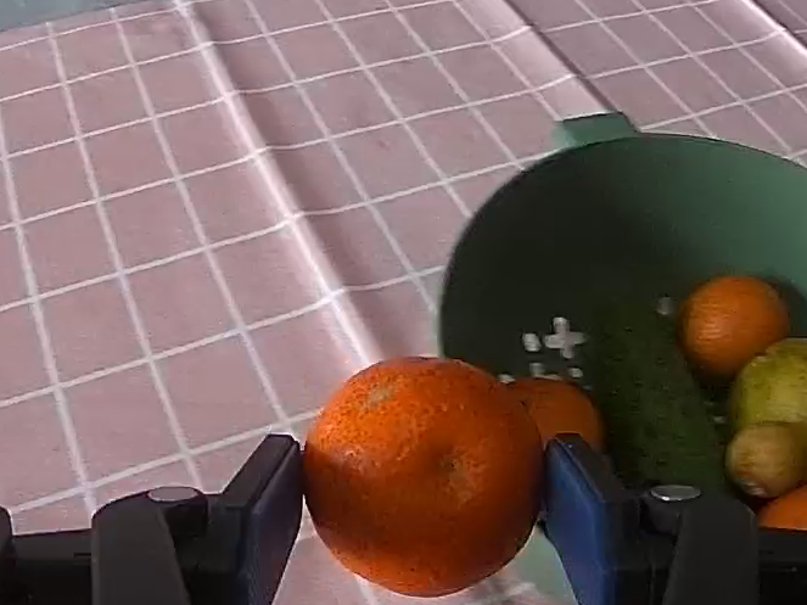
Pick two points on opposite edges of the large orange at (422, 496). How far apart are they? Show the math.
Actual span: about 3.8 cm
Edges: (422, 358), (422, 594)
Span in pixels = 594 - 358 = 236 px
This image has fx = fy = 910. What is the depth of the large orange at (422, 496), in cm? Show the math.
Distance from the camera = focal length * actual span / span in pixels = 910 * 3.8 / 236 = 14.7 cm
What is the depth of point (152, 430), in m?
0.315
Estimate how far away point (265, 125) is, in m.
0.434
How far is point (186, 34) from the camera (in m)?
0.478
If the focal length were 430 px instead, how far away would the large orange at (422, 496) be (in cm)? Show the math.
Distance from the camera = focal length * actual span / span in pixels = 430 * 3.8 / 236 = 6.9 cm
